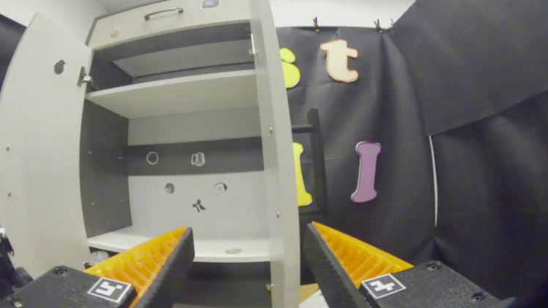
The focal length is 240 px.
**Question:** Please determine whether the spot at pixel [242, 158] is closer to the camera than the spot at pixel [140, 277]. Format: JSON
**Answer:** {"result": false}

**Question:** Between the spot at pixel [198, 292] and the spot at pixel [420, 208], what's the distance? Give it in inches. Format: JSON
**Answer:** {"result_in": 39}

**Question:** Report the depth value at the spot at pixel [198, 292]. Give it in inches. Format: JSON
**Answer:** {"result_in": 24}

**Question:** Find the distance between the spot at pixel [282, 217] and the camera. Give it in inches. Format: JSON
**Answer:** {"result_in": 8}

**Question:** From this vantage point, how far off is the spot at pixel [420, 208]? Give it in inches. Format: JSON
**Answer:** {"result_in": 37}

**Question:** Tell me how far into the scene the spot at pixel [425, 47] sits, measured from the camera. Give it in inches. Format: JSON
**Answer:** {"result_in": 33}

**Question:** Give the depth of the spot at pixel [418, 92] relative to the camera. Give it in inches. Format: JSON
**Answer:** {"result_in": 38}

